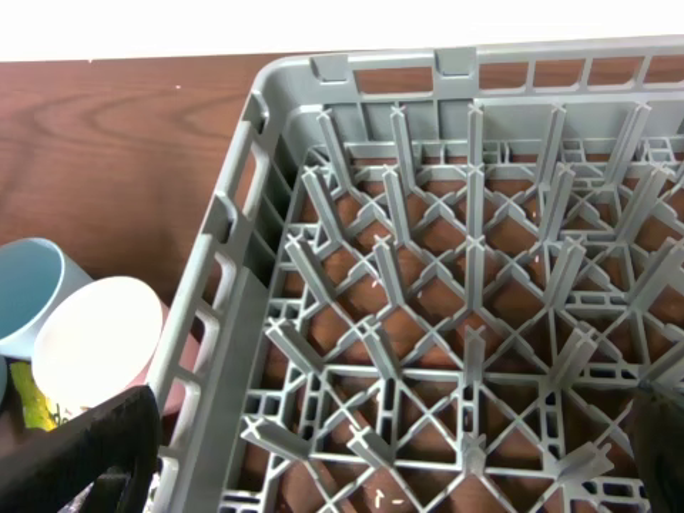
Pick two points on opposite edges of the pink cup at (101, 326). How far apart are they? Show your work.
Actual span ≈ 7.8 cm
Edge pixels: (74, 409), (118, 276)
Apparent span = √((118 − 74)² + (409 − 276)²) = 140 px
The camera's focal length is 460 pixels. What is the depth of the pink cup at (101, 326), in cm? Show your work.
Distance from the camera = focal length × actual span ÷ apparent span = 460 × 7.8 ÷ 140 = 25.6 cm
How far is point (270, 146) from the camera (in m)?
0.353
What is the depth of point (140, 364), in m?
0.252
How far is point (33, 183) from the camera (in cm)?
46.8
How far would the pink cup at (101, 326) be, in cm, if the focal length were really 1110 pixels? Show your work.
Distance from the camera = focal length × actual span ÷ apparent span = 1110 × 7.8 ÷ 140 = 61.8 cm
